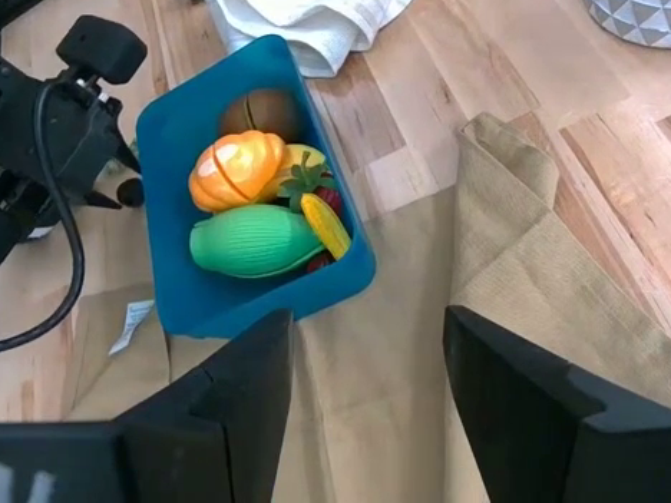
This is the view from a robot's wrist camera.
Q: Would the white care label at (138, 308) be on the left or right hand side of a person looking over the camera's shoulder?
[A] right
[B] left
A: [B]
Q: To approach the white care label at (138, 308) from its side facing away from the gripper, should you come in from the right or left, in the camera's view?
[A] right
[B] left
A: [B]
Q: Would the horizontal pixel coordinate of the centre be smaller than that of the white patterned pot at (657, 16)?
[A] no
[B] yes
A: [B]
